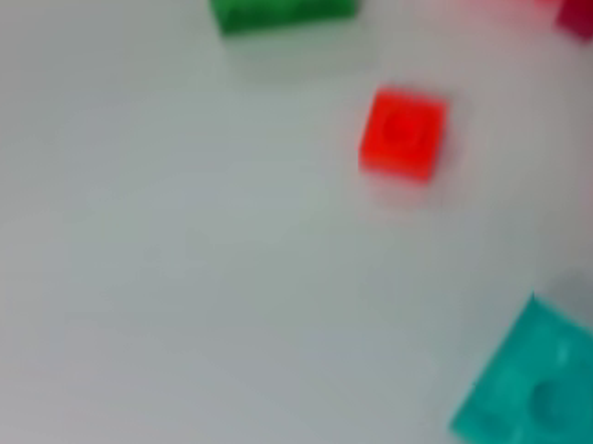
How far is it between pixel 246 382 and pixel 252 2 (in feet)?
0.267

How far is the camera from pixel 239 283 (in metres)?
0.239

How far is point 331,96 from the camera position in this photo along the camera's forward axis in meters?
0.245

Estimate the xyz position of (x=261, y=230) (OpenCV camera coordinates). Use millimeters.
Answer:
(-8, 2, 241)

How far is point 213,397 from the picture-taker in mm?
235

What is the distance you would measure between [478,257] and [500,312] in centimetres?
1.2

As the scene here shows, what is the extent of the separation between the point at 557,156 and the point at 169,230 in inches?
3.35

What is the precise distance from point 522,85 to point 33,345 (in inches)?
4.70

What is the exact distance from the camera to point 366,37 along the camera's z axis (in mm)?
247

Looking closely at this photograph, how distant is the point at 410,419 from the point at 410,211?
44mm

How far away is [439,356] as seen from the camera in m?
0.232

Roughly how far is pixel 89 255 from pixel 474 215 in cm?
8.4

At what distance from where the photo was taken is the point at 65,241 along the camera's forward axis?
0.245 meters

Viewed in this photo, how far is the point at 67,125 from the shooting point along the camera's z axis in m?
0.250

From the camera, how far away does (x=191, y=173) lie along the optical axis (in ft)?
0.804

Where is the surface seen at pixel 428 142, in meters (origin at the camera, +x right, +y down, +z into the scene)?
(0.028, -0.017, 0.235)

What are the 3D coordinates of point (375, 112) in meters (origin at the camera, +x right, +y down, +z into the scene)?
(0.017, -0.023, 0.236)

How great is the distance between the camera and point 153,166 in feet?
0.807
